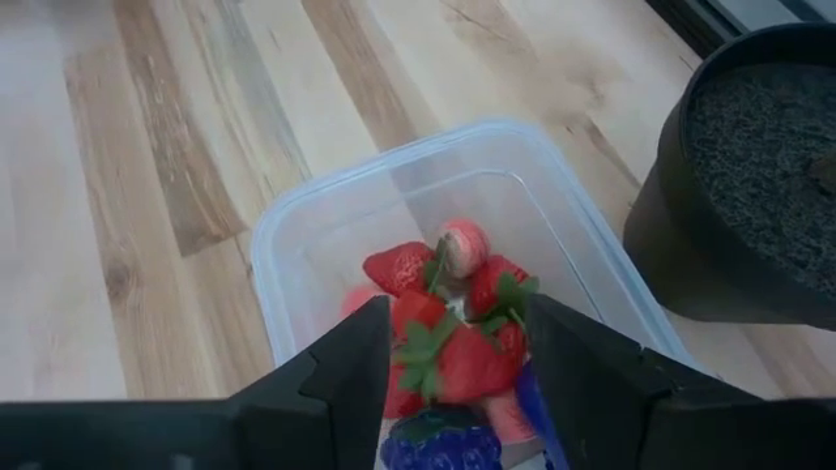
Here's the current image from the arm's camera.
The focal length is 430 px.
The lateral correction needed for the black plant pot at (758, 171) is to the right.
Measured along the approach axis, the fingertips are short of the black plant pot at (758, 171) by 66 mm.
